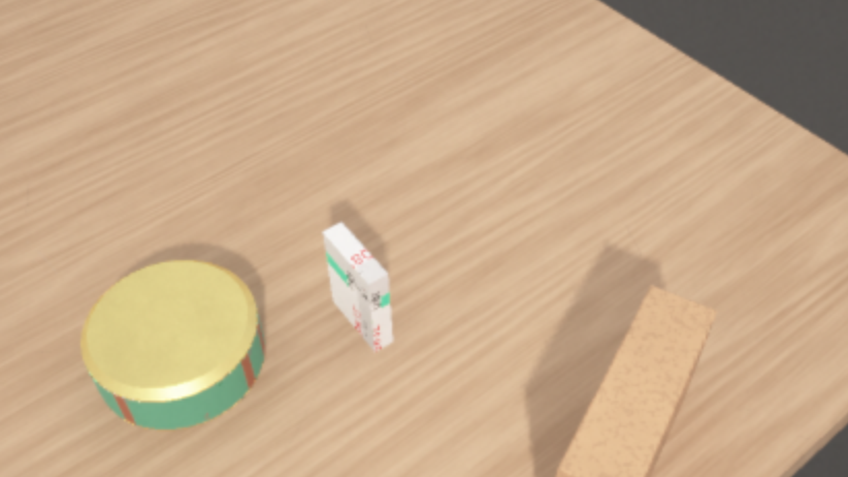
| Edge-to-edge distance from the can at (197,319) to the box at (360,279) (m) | 0.041 metres |
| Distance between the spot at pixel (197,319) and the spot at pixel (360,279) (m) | 0.083 metres |
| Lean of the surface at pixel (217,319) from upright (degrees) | 90 deg |
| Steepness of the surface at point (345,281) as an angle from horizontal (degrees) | 90 deg |
